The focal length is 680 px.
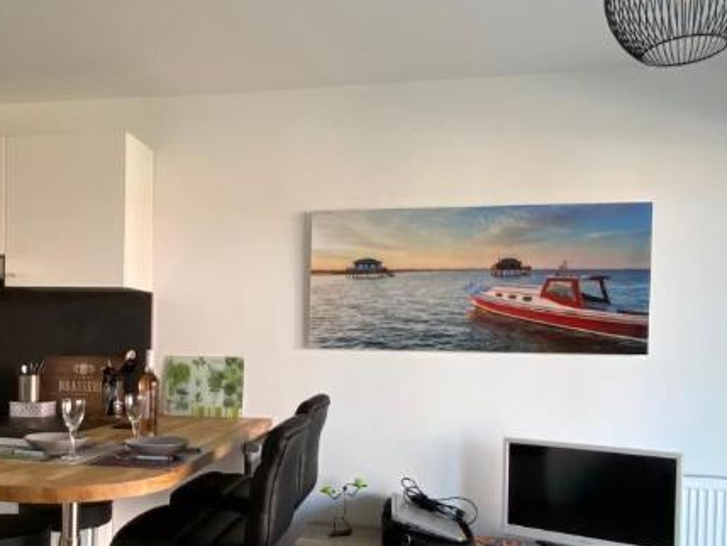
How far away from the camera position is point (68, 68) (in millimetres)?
3058

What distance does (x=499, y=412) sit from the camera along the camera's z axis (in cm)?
323

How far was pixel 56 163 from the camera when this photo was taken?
9.92 feet

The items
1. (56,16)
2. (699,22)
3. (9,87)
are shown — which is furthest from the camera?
(9,87)

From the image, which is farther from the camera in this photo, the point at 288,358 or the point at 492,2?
the point at 288,358

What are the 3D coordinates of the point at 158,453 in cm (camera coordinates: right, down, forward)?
(-62, 54, 190)

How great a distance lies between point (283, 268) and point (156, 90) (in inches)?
42.9

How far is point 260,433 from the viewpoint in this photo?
2802 mm

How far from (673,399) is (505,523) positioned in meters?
0.92

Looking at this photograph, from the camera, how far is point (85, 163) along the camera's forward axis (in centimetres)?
302

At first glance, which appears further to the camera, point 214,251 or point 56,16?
point 214,251

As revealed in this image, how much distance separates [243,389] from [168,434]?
87 cm

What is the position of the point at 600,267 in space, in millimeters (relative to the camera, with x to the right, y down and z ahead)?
(995, 4, 3259)

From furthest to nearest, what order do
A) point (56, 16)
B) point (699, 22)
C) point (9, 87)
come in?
point (9, 87) > point (56, 16) > point (699, 22)

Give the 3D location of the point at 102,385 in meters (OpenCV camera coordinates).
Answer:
(-1.32, 0.57, 3.20)

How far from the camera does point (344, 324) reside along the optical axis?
3257mm

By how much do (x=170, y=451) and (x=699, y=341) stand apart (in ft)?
7.86

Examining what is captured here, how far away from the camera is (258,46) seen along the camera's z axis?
9.67 feet

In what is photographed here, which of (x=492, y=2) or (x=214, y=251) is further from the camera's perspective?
(x=214, y=251)

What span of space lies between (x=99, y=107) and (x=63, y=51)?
0.57 m

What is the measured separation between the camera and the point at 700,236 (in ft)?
10.8

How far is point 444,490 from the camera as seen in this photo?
319 centimetres

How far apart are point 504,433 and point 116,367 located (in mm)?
1878
